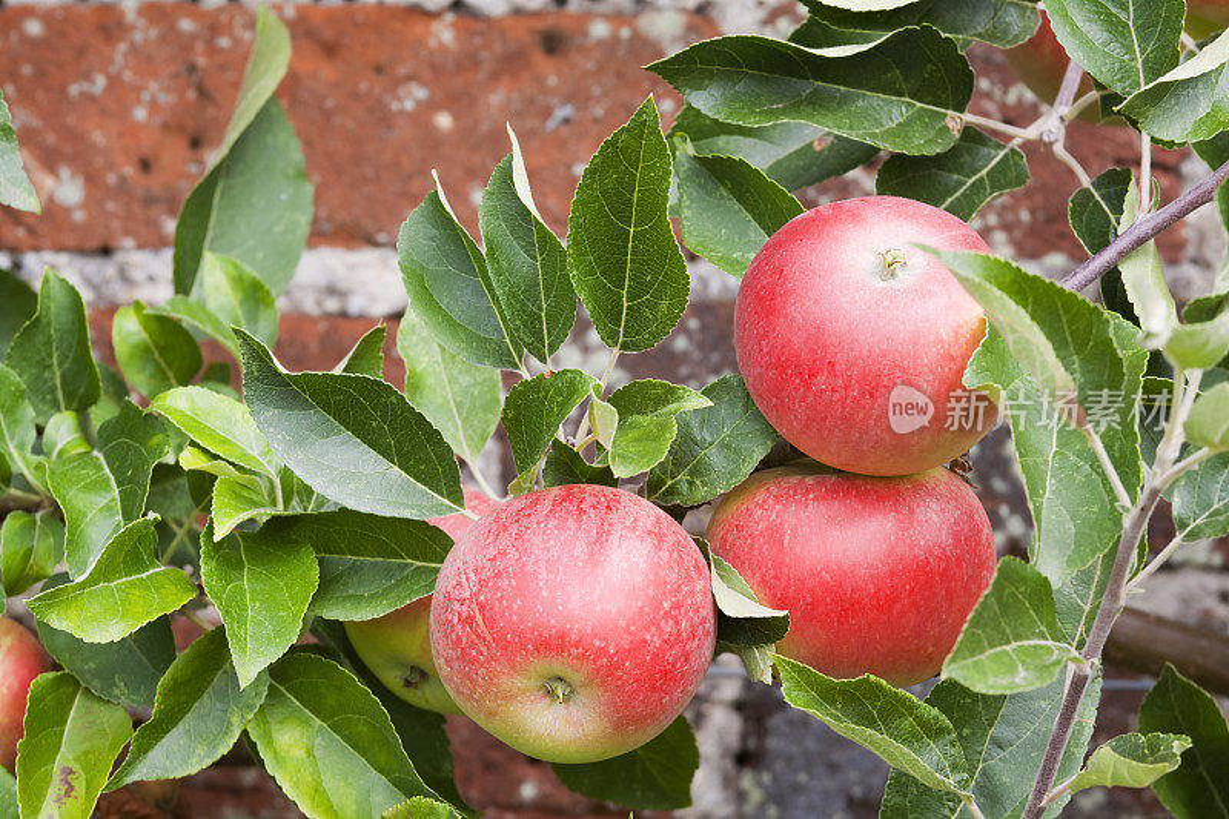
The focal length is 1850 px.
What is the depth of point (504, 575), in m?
0.477
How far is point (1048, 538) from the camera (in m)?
0.445
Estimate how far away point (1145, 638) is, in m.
0.643
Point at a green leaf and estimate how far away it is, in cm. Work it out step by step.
Pixel: (1039, 417)
Edges: (1020, 269), (1094, 601)
Apparent span = √((1094 - 1020)² + (601 - 269)²) = 340 px
Real span ≈ 8.2 cm
Distance from the camera = focal length · real span / apparent span = 1850 · 8.2 / 340 = 44.6 cm
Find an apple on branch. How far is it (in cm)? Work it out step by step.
Pixel: (859, 563)
Edges: (712, 523), (979, 596)
Apparent span = √((979 - 712)² + (596 - 523)²) = 277 px
Real span ≈ 7.5 cm
Distance from the camera = focal length · real span / apparent span = 1850 · 7.5 / 277 = 50.1 cm
